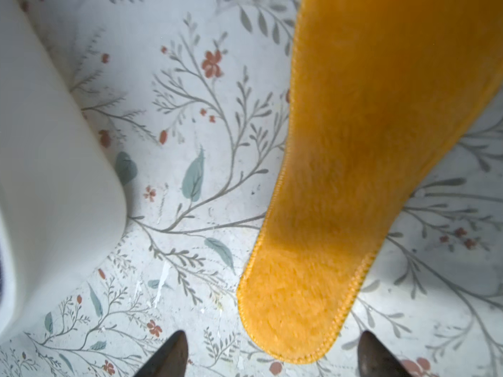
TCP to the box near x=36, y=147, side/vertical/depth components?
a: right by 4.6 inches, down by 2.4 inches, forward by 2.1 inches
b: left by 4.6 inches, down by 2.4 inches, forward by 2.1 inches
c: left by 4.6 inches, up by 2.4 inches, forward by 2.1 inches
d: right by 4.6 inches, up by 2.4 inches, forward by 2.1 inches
c
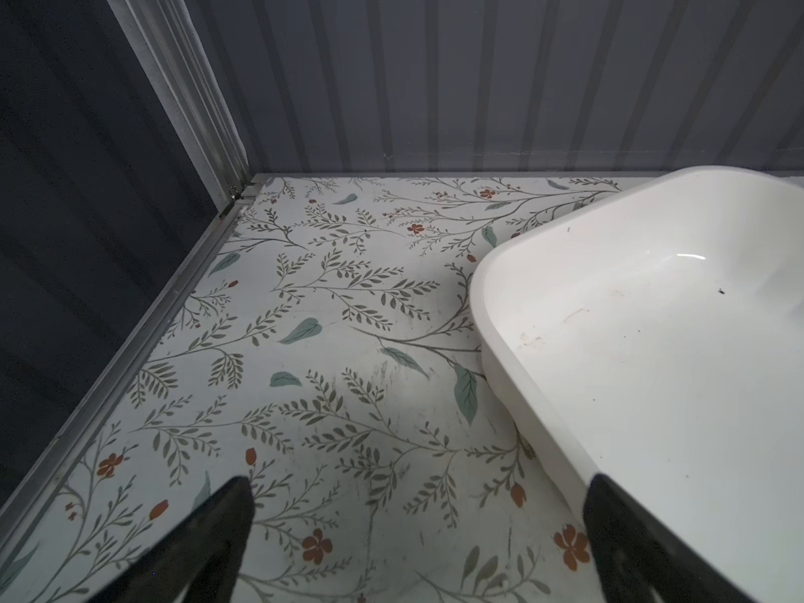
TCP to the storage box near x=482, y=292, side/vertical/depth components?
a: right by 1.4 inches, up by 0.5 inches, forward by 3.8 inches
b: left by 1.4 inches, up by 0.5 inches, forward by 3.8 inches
a
